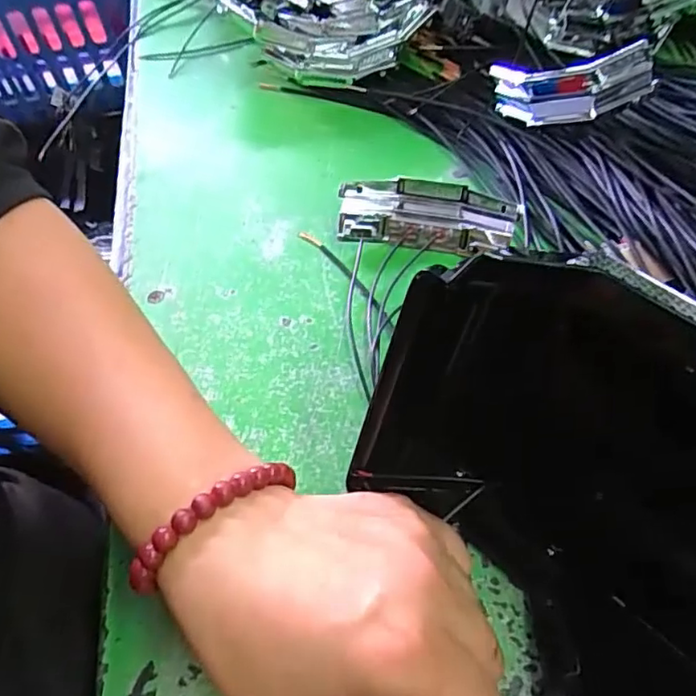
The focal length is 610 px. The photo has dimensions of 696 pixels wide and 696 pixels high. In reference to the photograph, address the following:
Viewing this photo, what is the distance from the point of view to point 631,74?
33.9cm

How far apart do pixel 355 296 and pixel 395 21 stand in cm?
23.2

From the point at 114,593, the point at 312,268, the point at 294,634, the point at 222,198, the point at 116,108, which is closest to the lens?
the point at 294,634

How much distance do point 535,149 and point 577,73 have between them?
0.048 m

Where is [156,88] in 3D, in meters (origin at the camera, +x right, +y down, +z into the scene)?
(-0.152, -0.207, 0.482)

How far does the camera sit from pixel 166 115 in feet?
1.501

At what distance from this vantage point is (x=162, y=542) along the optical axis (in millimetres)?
193

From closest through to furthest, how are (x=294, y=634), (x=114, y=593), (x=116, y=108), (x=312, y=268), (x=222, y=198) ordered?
(x=294, y=634), (x=114, y=593), (x=312, y=268), (x=222, y=198), (x=116, y=108)

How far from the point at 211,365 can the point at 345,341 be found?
70 mm

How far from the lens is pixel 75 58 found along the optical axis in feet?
2.798

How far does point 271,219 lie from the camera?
376 mm

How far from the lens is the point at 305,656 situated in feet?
0.563

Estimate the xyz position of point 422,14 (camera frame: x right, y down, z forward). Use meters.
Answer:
(0.053, -0.238, 0.433)

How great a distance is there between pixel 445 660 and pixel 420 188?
0.255 m

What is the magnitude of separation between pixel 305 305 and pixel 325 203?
8.0 centimetres

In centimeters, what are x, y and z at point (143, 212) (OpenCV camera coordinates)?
(-13.1, -8.7, 38.8)

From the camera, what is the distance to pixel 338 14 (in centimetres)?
43.1

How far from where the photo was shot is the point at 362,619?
171 mm

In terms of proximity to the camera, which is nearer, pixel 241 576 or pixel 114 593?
pixel 241 576

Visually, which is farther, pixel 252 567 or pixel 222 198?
pixel 222 198

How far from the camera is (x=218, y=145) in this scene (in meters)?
0.437

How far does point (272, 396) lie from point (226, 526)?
0.107 meters

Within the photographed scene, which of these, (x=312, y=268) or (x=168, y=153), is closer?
(x=312, y=268)
